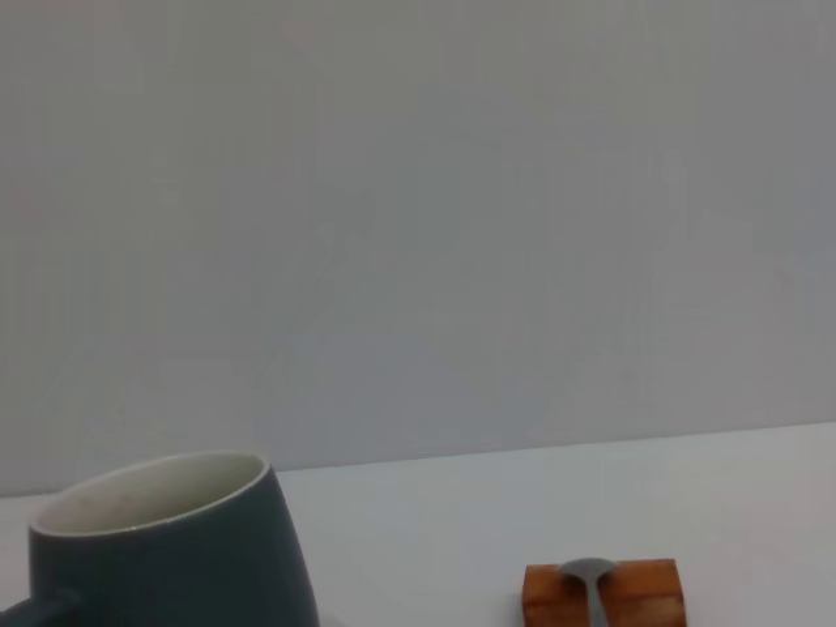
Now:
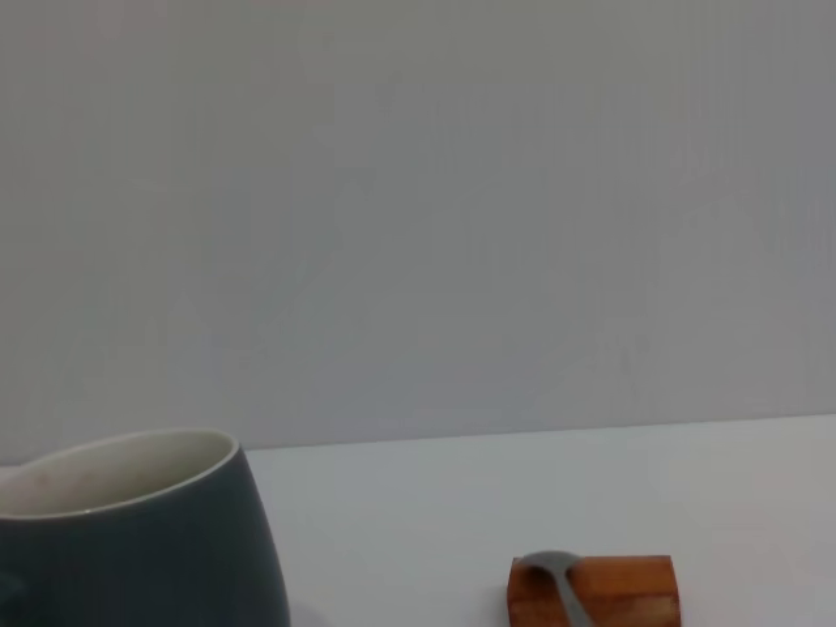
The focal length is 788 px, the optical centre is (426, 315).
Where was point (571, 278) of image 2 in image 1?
[572, 297]
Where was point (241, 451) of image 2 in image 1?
[271, 470]
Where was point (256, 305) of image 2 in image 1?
[270, 331]
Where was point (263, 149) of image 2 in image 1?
[274, 183]
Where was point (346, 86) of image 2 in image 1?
[352, 121]
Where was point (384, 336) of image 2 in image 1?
[394, 357]
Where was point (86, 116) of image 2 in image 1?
[105, 156]
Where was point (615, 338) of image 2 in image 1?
[617, 354]
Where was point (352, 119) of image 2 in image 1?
[358, 152]
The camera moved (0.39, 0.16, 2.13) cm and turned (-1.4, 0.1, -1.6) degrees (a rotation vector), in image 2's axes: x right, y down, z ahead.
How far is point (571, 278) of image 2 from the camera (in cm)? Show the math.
Same point in image 1: (572, 297)
Lens distortion: small
Without the rotation = (572, 297) rotated by (1.4, -0.1, 1.6) degrees = (571, 282)
Disparity in y = 282 - 278 = 4 px, too small to triangulate
Depth: about 51.2 cm
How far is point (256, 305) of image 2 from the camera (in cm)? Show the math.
Same point in image 1: (270, 331)
Lens distortion: small
Without the rotation = (270, 331) rotated by (1.4, -0.1, 1.6) degrees = (268, 307)
Disparity in x = 268 - 256 = 12 px
Pixels from centre = 268 - 426 = -158 px
Depth = (focal length * move right - pixels from centre * move ahead) / disparity = (788 * 0.39 - (-158) * 2.13) / 12 = (307.32 - (-336.54)) / 12 = 643.86 / 12 = 53.7 cm
